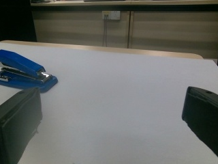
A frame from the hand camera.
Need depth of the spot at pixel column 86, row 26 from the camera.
roughly 149.6 centimetres
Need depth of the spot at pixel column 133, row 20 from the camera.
roughly 141.5 centimetres
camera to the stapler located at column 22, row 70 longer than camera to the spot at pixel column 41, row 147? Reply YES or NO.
YES
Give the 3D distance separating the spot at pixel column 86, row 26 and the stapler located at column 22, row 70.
roughly 134.7 centimetres
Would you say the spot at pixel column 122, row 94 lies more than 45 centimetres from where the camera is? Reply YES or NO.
NO
